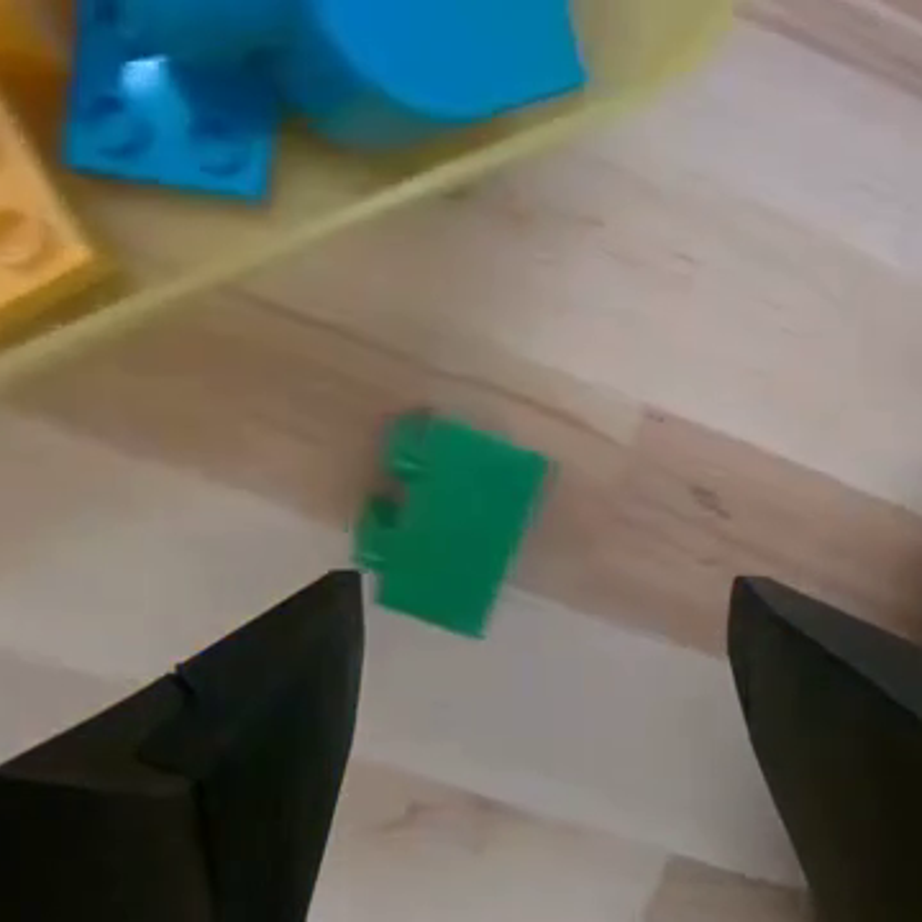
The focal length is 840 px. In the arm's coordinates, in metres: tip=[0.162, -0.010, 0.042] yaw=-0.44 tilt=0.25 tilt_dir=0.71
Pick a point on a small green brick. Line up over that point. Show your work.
Small green brick: at (452, 523)
Spot straight below the gripper: (521, 560)
Error right in the picture ≈ -0.012 m
Error up in the picture ≈ 0.007 m
Picture right, in the arm's axes = (cos(yaw), sin(yaw)) = (cos(-0.44), sin(-0.44)) = (0.905, -0.426)
Picture up, in the arm's axes = (-sin(yaw), cos(yaw)) = (0.426, 0.905)
Move = error right × picture right + error up × picture up = -0.012 × (0.905, -0.426) + 0.007 × (0.426, 0.905) = (-0.008, 0.011) m
Target = tip + move = (0.162, -0.010) + (-0.008, 0.011) = (0.154, 0.001) m
Distance to move = √((-0.008)² + 0.011²) = 0.014 m
Already lined up (within 0.02 m)? 0.014 < 0.02, so yes
